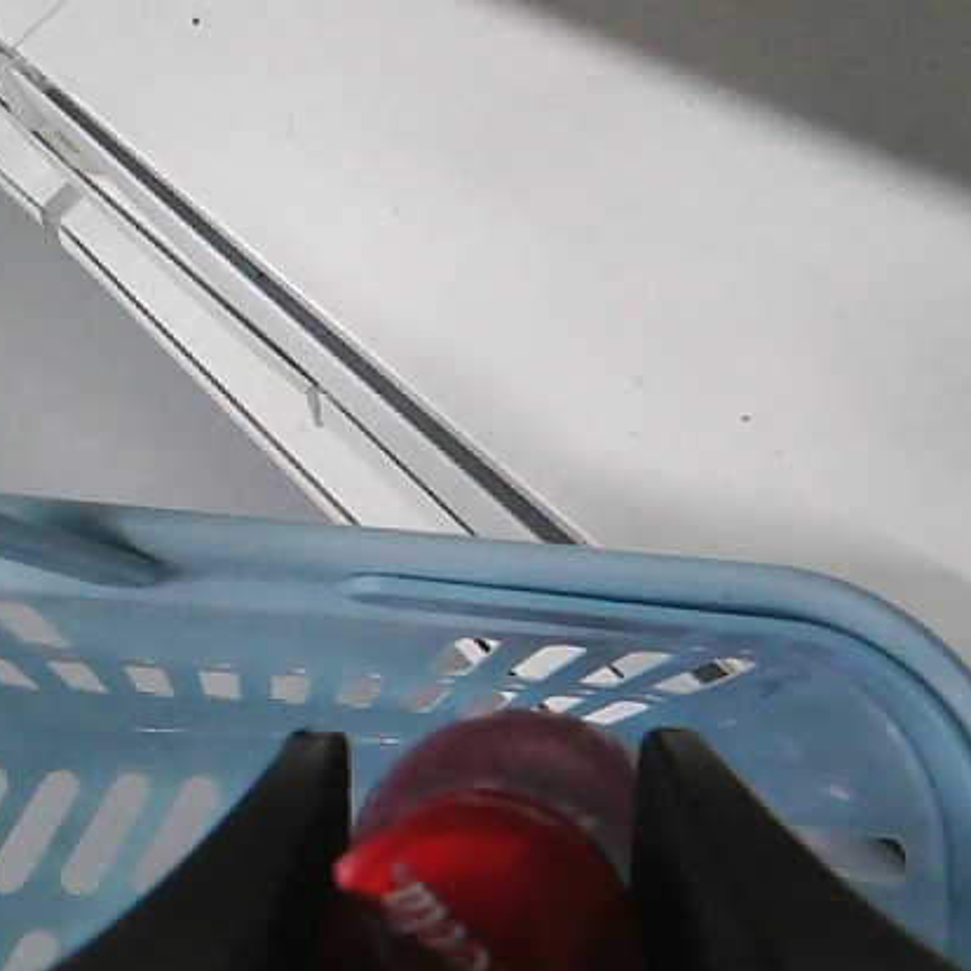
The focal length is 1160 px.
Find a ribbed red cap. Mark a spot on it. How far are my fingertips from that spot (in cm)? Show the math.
Where the fingertips would meet: at (497, 816), depth: about 12.0 cm
Ribbed red cap: at (479, 951), depth: about 9.7 cm
Ahead = object depth - fingertip depth = 9.7 - 12.0 = -2.3 cm
Right of the fingertips: about -0.2 cm
Down from the fingertips: about 0.5 cm
Total distance = sqrt(ahead^2 + right^2 + down^2) = sqrt((-2.3)^2 + (-0.2)^2 + 0.5^2) = 2.4 cm
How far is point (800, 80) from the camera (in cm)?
37.7
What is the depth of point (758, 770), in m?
0.23
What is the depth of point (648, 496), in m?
0.32
